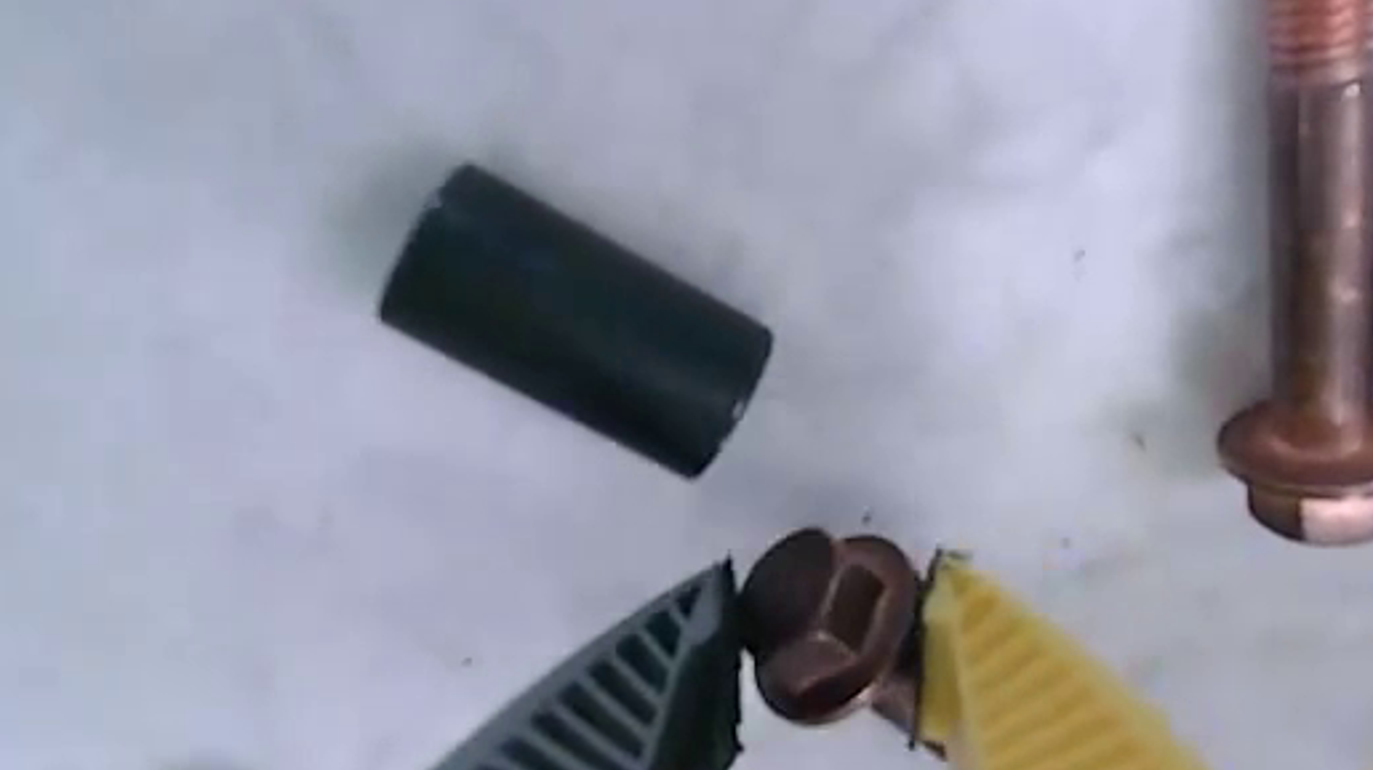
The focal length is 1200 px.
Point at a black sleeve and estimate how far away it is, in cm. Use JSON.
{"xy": [577, 315], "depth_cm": 11.6}
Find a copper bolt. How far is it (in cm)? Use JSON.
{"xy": [830, 622], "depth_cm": 11.8}
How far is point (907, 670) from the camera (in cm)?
12.2
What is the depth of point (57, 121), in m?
0.12
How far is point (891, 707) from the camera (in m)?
0.12
